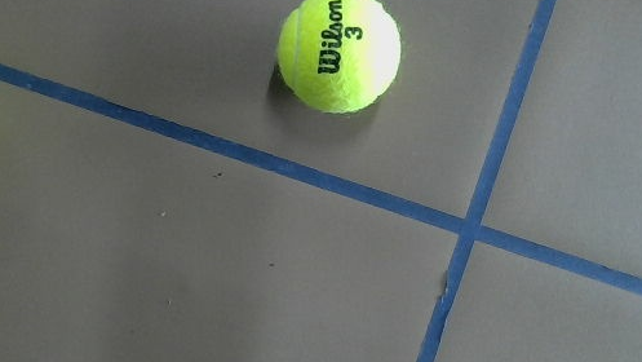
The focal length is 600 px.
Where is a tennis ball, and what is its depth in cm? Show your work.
Location: (339, 47)
Endpoints: (295, 94), (381, 8)
Size in the image = √((381 - 295)² + (94 - 8)²) = 122 px
Physical size ≈ 6.4 cm
Distance = focal length · physical size / size in the image = 600 · 6.4 / 122 = 31.5 cm
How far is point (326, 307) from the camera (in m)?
0.37
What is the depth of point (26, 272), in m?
0.37
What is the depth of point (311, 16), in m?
0.31
